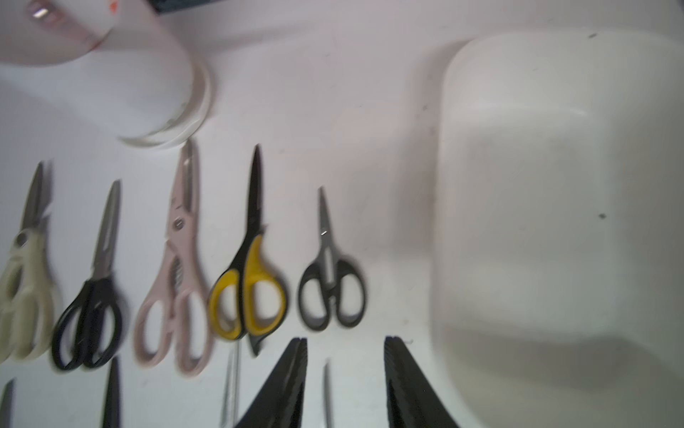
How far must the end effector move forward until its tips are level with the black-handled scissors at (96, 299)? Looks like 99 millimeters.
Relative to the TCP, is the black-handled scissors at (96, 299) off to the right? No
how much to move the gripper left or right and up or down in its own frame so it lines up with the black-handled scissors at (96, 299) Go 225 millimeters to the left and 76 millimeters down.
